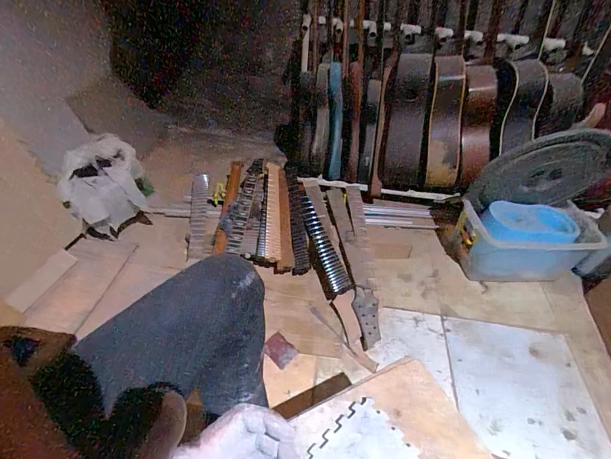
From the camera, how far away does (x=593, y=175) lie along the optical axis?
1.076m

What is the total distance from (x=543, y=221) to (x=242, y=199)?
3.505ft

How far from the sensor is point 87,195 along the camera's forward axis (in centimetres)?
111.4

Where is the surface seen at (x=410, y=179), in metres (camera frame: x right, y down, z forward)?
(0.450, -0.212, 1.406)

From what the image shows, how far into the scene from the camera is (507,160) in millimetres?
1037

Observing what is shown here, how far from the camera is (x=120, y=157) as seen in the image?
115.9cm

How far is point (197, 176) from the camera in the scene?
4.976 ft

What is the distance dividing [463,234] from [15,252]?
147.9 centimetres

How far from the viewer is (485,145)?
1317mm

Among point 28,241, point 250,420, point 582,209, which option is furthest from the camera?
point 582,209

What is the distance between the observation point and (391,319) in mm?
1092

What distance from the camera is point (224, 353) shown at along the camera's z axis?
1.605ft

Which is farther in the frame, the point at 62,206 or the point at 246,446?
the point at 62,206

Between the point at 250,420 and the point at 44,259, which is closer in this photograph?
the point at 250,420

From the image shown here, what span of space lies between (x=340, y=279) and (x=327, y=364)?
10.62 inches

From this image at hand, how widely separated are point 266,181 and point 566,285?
3.889 feet

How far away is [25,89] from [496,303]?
1.634 meters

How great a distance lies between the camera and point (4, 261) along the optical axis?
0.982 meters

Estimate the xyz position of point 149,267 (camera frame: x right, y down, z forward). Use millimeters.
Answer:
(-581, 140, 1220)

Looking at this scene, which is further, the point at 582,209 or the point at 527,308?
the point at 582,209

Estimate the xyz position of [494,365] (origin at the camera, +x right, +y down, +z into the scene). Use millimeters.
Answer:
(572, 412, 992)

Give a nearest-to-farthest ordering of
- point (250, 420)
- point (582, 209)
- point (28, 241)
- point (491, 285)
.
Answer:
1. point (250, 420)
2. point (28, 241)
3. point (491, 285)
4. point (582, 209)

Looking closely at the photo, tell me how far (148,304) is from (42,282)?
0.839 meters
